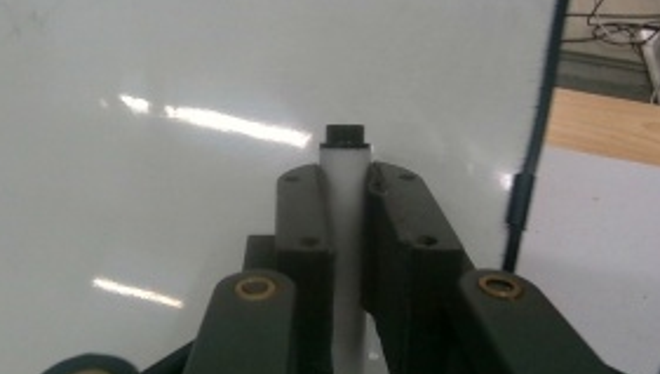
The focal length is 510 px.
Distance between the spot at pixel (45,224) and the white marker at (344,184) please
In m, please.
0.088 metres
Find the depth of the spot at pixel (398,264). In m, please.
0.082 metres
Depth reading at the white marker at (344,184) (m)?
0.103 metres
